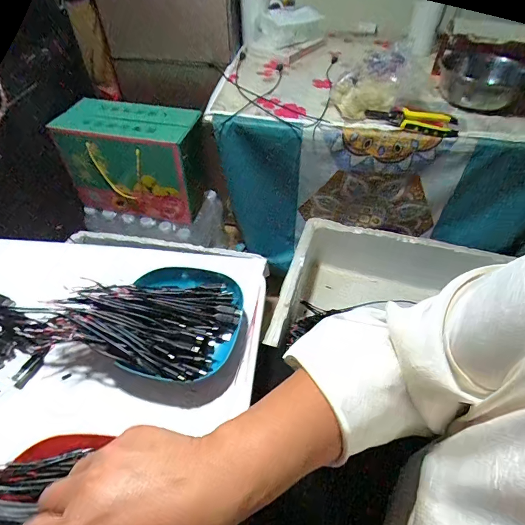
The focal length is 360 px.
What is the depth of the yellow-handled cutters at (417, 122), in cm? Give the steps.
Opposite edges: (364, 113), (458, 127)
Physical size ≈ 18.2 cm
Size in the image = √((458 - 364)² + (127 - 113)²) = 95 px
Depth = focal length · physical size / size in the image = 360 · 18.2 / 95 = 69.0 cm
